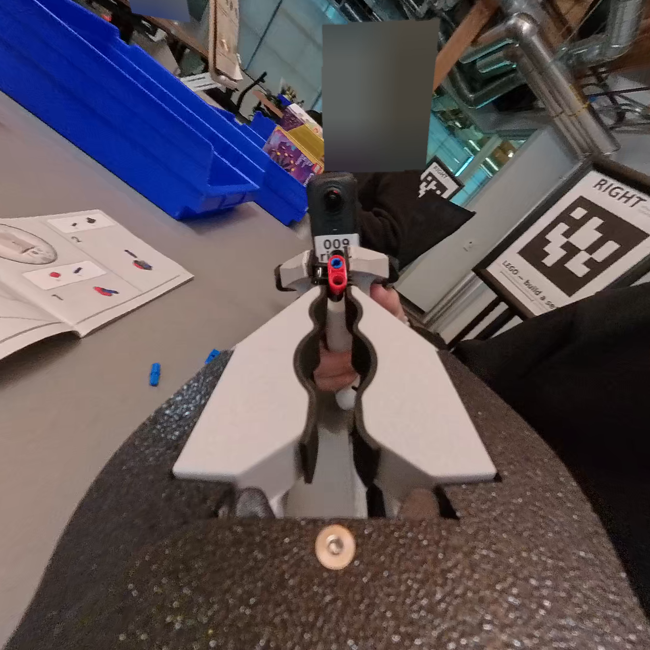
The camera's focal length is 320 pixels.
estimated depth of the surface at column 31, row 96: 36 cm
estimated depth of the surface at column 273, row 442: 7 cm
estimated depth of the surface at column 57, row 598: 5 cm
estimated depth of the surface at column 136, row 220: 35 cm
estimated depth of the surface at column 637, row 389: 23 cm
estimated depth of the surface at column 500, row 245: 72 cm
